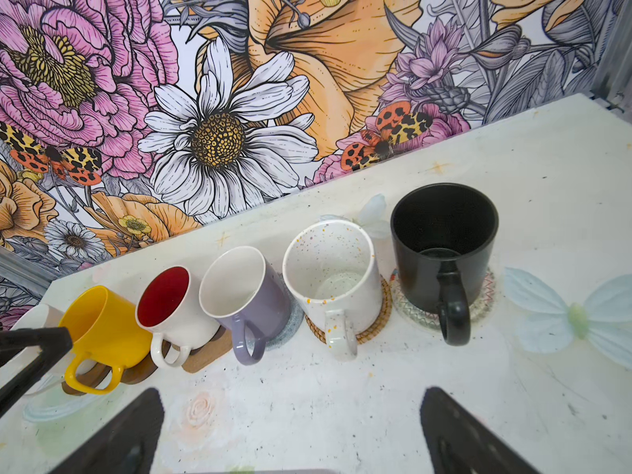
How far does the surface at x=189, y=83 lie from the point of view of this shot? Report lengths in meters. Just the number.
0.377
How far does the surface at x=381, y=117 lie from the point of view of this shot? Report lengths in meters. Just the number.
0.445
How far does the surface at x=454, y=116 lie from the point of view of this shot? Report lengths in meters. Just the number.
0.458
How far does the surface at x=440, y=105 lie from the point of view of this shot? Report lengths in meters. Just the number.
0.443
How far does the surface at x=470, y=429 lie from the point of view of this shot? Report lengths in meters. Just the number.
0.073
